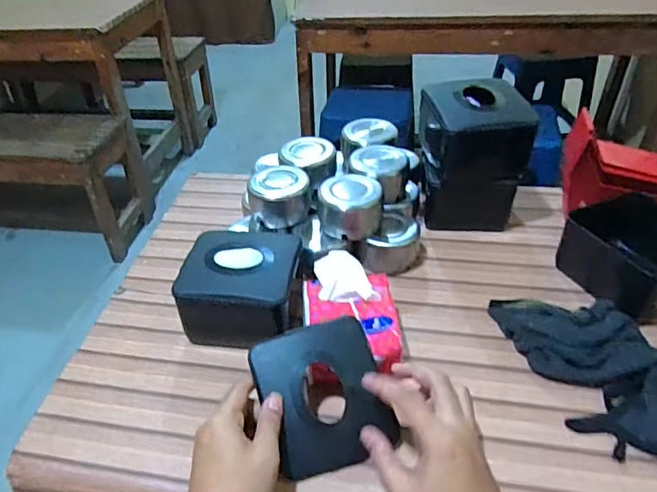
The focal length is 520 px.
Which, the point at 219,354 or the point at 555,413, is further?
the point at 219,354

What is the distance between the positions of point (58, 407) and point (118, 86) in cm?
152.1

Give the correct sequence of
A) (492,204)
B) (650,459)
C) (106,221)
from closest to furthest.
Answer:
(650,459), (492,204), (106,221)

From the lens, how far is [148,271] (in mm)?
704

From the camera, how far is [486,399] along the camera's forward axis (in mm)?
532

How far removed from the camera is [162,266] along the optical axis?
72.5 cm

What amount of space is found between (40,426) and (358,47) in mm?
1455

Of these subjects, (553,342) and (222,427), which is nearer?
(222,427)

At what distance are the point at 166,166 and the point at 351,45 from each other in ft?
3.611

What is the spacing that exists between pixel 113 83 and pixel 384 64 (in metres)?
1.092

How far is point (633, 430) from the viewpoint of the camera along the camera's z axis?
0.491m

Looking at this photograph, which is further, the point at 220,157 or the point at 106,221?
the point at 220,157

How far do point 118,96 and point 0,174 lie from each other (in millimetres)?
476

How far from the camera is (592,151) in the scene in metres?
0.667

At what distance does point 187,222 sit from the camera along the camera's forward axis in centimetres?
77.2

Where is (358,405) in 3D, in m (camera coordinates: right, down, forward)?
(0.028, 0.152, 0.495)

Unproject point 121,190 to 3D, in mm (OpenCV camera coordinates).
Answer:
(-745, -199, 1806)

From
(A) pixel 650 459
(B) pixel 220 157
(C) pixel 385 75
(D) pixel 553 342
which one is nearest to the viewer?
(A) pixel 650 459

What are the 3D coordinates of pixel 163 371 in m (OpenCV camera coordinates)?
(-0.183, 0.140, 0.559)

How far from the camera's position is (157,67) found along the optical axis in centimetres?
224.5

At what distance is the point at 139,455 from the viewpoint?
0.486 m

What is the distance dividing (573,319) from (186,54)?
215.2 cm

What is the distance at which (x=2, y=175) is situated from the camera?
166.5 centimetres
